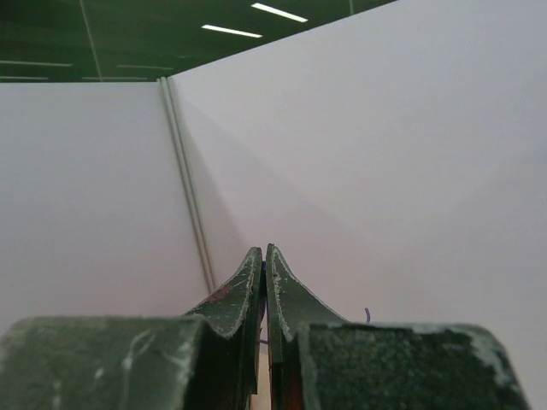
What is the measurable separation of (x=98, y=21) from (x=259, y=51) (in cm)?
264.3

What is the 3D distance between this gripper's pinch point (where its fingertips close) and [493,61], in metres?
0.626

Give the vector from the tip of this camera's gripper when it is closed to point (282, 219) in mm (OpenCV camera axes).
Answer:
(29, 11, 787)

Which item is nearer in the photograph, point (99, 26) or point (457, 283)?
point (457, 283)

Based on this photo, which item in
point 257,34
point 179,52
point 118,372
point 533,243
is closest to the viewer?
point 118,372

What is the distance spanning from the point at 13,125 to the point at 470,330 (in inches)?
37.91

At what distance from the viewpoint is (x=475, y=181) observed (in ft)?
2.082

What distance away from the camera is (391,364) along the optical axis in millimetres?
31

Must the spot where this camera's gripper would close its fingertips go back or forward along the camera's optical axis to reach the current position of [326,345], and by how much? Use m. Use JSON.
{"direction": "back", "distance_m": 0.117}

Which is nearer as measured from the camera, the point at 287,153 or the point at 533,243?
the point at 533,243

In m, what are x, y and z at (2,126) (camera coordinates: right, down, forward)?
(-0.604, -0.181, 0.737)

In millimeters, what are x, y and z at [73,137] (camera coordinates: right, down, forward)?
(-514, -180, 854)

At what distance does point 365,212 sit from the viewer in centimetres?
78.5

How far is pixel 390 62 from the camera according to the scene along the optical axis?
0.663 m

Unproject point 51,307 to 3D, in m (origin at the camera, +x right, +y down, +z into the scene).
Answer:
(-0.545, 0.244, 0.815)

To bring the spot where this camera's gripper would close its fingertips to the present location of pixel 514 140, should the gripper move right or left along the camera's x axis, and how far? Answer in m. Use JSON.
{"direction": "right", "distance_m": 0.426}

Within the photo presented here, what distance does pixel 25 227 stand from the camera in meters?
0.775

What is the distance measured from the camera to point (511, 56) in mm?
551

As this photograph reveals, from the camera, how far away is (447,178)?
66.2cm

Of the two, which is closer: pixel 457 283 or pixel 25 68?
pixel 457 283

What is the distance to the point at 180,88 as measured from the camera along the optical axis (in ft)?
3.365

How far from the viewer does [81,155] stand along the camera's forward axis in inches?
34.24

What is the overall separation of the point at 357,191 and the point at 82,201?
27.74 inches

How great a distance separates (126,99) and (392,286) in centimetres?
88.6

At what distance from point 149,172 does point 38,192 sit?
300mm

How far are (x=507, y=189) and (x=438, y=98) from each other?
0.689ft

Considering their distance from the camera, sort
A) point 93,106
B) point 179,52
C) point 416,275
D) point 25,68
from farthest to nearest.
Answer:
point 179,52 → point 25,68 → point 93,106 → point 416,275
